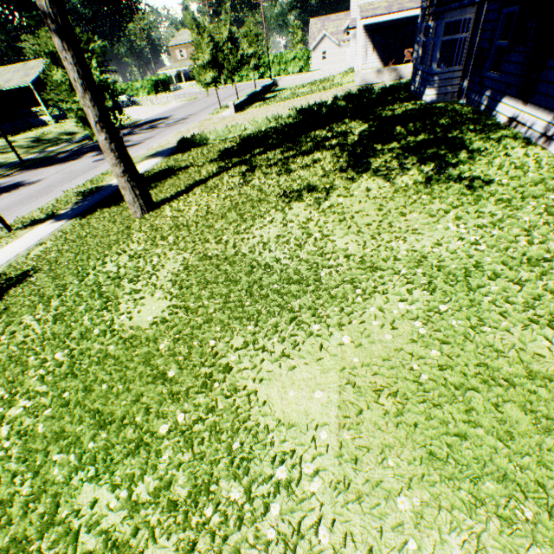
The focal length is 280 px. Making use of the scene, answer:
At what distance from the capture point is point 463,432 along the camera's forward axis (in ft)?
7.95

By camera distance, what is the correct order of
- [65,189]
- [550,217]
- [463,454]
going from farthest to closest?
[65,189]
[550,217]
[463,454]

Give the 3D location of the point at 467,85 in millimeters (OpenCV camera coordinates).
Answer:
(7127, -7192, 10391)

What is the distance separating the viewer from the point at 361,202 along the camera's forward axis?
6.12m

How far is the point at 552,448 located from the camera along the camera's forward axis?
217cm

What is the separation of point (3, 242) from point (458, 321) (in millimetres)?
13867

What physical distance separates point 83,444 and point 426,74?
15.9 meters

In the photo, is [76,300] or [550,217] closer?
[550,217]

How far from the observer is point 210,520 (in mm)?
2379

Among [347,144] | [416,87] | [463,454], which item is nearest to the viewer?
[463,454]

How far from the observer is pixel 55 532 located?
256 cm

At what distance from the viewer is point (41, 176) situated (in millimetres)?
17562

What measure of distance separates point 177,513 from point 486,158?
26.6ft

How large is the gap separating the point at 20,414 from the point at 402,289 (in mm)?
5543

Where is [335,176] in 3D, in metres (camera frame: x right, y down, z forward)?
(1.56, -2.70, 7.41)

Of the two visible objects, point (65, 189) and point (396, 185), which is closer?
point (396, 185)

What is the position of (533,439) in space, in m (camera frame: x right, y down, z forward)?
(2.05, 1.30, 2.21)

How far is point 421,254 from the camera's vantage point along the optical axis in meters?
4.32

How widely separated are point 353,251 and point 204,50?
29.0 m

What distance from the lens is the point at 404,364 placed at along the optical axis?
304 cm

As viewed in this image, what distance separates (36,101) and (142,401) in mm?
53095

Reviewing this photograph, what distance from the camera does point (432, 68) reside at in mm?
10969

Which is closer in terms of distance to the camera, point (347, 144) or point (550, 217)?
point (550, 217)
